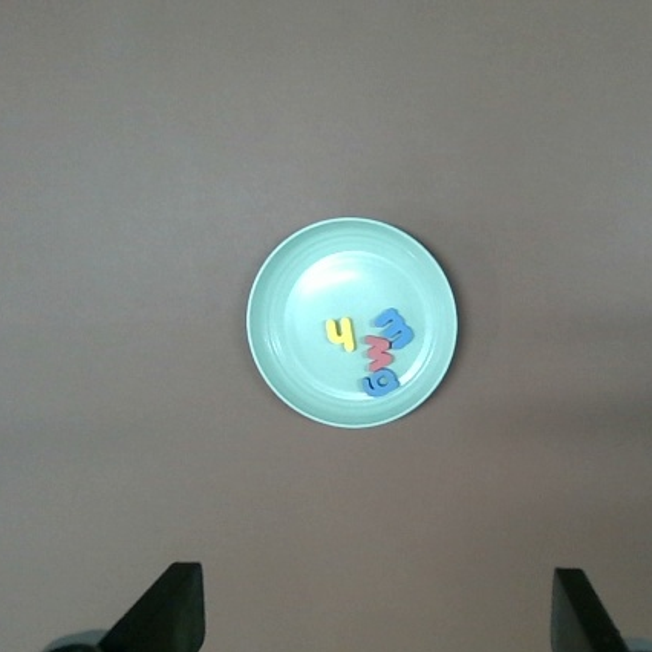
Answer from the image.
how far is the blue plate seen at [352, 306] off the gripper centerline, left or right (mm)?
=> left: 52 millimeters
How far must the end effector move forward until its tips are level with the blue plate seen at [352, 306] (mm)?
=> 423 millimeters
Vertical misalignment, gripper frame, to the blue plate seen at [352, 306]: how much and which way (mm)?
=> up: 91 millimeters
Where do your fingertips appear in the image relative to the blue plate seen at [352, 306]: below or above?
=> below
